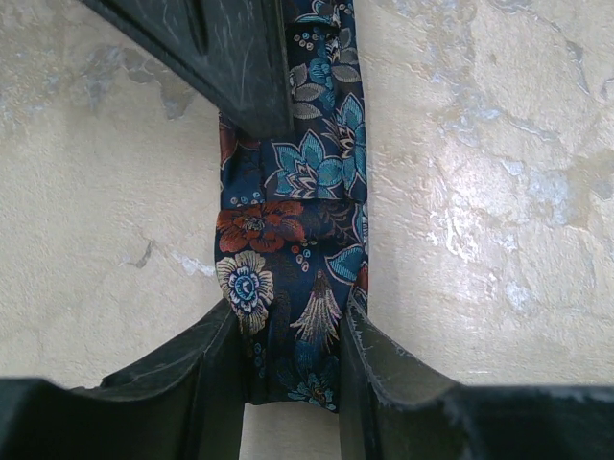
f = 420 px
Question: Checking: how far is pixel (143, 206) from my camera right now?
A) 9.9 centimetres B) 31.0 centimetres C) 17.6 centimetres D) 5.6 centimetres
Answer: C)

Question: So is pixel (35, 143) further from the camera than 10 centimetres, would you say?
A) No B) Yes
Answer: B)

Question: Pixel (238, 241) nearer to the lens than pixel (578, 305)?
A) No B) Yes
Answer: B)

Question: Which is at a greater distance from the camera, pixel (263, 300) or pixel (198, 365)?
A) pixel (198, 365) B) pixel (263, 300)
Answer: B)

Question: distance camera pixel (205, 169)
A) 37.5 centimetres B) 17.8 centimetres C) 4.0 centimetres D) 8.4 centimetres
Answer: B)

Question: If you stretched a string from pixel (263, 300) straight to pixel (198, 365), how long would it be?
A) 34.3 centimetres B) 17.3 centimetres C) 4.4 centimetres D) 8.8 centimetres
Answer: C)

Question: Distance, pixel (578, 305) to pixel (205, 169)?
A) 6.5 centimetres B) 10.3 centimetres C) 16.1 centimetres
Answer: C)

